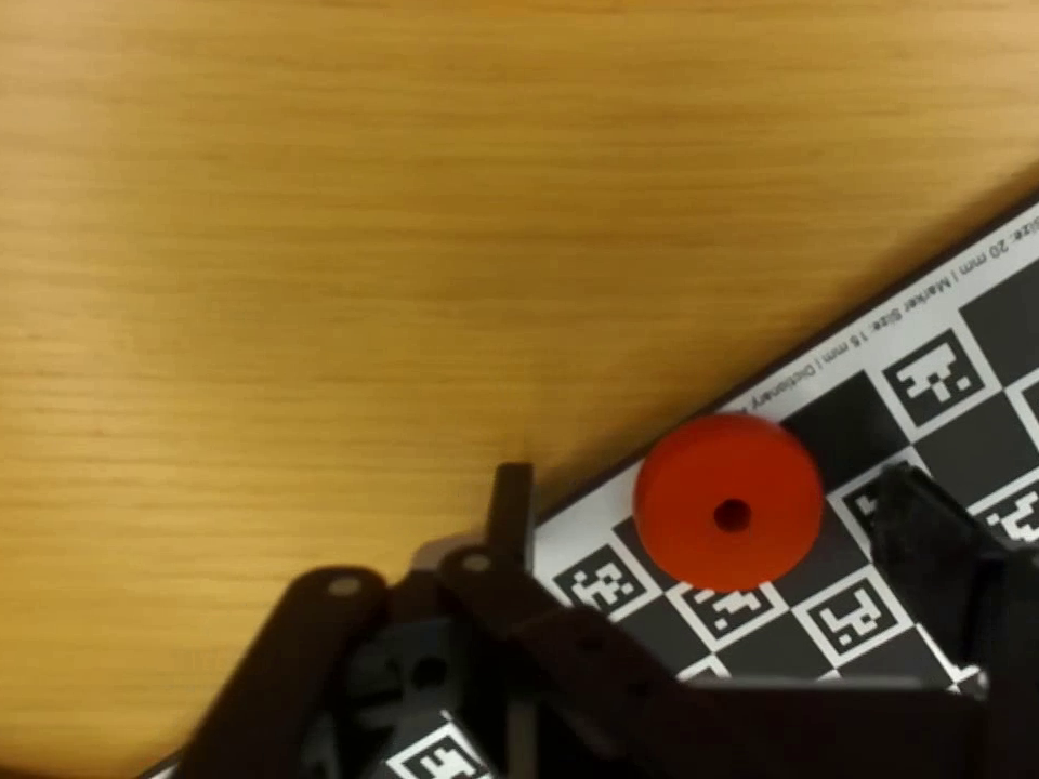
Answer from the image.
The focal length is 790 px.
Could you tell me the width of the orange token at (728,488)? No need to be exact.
4 cm
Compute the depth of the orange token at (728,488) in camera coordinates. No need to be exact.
15 cm
